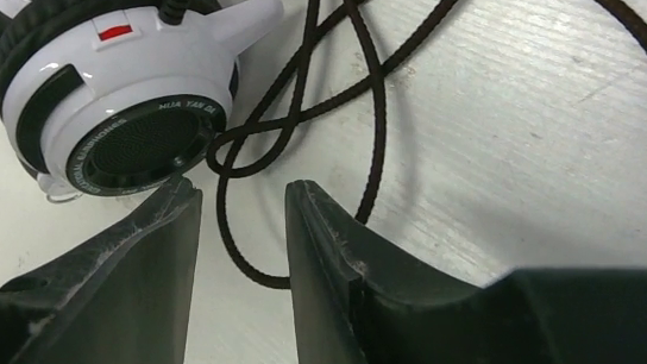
Prompt: Does the headset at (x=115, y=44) appear somewhere other than right of the photo's centre?
Response: Yes.

Prompt: If the camera image were accidentally flipped horizontally once, which side of the gripper would the headset be on, left or right?
Response: Right.

